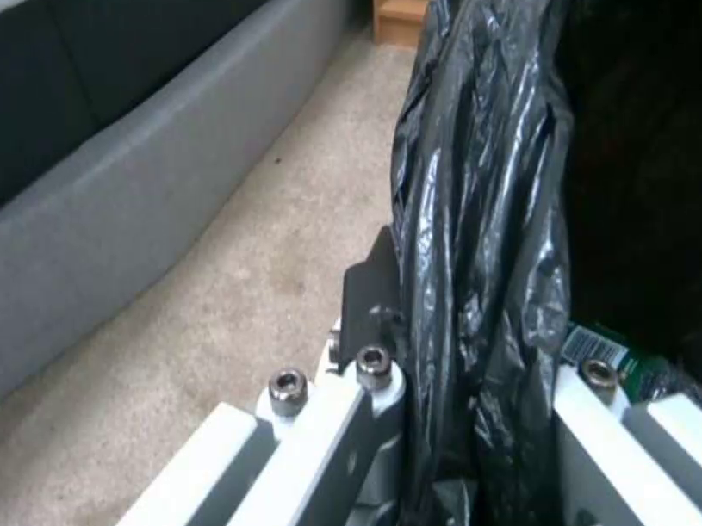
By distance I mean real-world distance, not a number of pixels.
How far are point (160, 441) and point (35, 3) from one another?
0.359m

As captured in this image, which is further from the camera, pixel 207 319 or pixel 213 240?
pixel 213 240

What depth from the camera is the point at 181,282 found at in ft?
2.005

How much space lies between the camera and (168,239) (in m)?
0.607

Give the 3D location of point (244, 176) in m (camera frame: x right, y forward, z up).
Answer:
(-0.188, 0.740, 0.115)

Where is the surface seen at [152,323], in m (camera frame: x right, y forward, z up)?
(-0.267, 0.565, -0.061)

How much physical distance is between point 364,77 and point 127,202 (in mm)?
572

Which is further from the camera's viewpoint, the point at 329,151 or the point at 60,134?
the point at 329,151

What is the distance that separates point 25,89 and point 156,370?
26.6 centimetres

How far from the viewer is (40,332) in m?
0.508

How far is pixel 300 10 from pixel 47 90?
467 millimetres

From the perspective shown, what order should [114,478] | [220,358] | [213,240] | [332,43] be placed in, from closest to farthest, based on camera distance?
[114,478] → [220,358] → [213,240] → [332,43]

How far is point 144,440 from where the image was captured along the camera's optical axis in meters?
0.459

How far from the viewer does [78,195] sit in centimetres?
48.5

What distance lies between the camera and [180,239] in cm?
63.0

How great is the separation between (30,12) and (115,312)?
0.290 metres

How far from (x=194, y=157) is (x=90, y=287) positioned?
0.192m

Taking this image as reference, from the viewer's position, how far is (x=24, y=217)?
44.9 centimetres

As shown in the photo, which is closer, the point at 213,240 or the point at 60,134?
the point at 60,134

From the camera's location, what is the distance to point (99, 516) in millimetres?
413

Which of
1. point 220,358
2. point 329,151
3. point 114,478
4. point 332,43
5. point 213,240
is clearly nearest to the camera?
point 114,478

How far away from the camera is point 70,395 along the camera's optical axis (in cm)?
50.2

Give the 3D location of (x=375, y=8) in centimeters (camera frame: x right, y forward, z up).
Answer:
(5.9, 99.9, 45.7)
